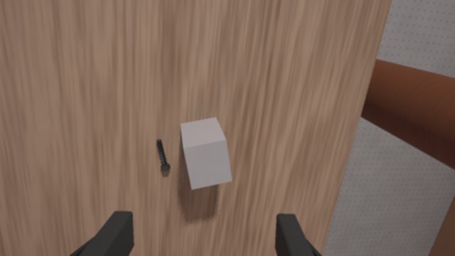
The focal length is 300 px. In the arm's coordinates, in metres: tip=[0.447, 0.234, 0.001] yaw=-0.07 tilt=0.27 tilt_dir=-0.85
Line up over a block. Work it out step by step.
Block: pixel (205, 153)
Going straight down, the gripper lands at: (195, 179)
Gap right in the image: about 0.006 m
Gap up in the image: about 0.017 m
Image right, in the arm's axes = (cos(yaw), sin(yaw)) = (cos(-0.07), sin(-0.07)) = (0.998, -0.070)
Image up, in the arm's axes = (-sin(yaw), cos(yaw)) = (0.070, 0.998)
Move = gap right * image right + gap up * image up = 0.006 * (0.998, -0.070) + 0.017 * (0.070, 0.998) = (0.007, 0.017) m
Goal = tip + move = (0.447, 0.234) + (0.007, 0.017) = (0.454, 0.251) m
Length of the move = sqrt(0.007^2 + 0.017^2) = 0.018 m
Lined up already (within 0.02 m)? 0.018 < 0.02, so yes
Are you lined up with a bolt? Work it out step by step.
Bolt: pixel (163, 156)
Going straight down, the gripper lands at: (195, 179)
Gap right in the image: about -0.021 m
Gap up in the image: about -0.001 m
Image right, in the arm's axes = (cos(yaw), sin(yaw)) = (cos(-0.07), sin(-0.07)) = (0.998, -0.070)
Image up, in the arm's axes = (-sin(yaw), cos(yaw)) = (0.070, 0.998)
Move = gap right * image right + gap up * image up = -0.021 * (0.998, -0.070) + (-0.001) * (0.070, 0.998) = (-0.021, 0.000) m
Goal = tip + move = (0.447, 0.234) + (-0.021, 0.000) = (0.426, 0.234) m
Length of the move = sqrt((-0.021)^2 + 0.000^2) = 0.021 m
Lined up (within 0.02 m)? 0.021 >= 0.02, so no
